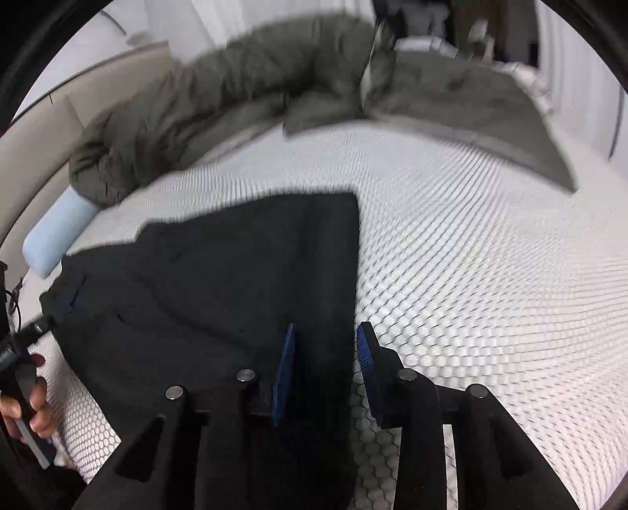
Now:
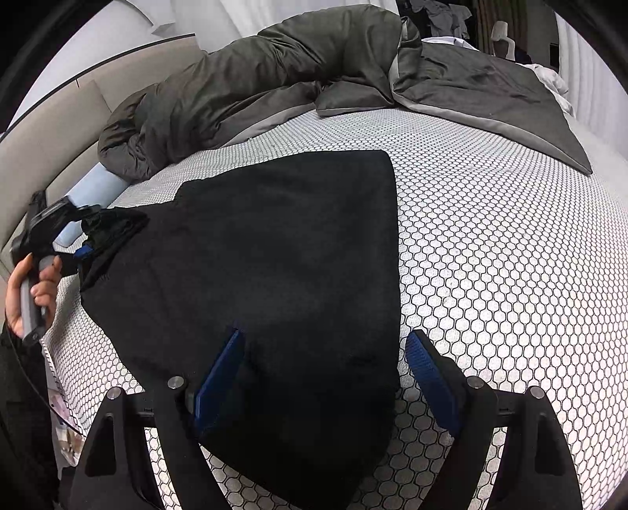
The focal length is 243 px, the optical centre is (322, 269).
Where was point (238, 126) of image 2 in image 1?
[204, 146]
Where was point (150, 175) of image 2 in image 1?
[120, 199]
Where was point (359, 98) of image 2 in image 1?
[329, 112]
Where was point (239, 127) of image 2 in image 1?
[205, 146]
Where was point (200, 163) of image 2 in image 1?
[166, 189]
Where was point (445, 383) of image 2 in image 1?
on the gripper
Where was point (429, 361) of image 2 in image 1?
on the gripper
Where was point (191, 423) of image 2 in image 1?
on the gripper
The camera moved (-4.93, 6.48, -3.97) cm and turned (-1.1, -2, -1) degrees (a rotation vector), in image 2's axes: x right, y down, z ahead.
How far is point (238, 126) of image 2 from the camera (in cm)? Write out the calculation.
Same point in image 1: (204, 146)
Lens distortion: too large to triangulate
Depth ≈ 51.0 cm
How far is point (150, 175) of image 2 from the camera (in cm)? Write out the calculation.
Same point in image 1: (120, 199)
Lens distortion: too large to triangulate
Depth ≈ 57.6 cm
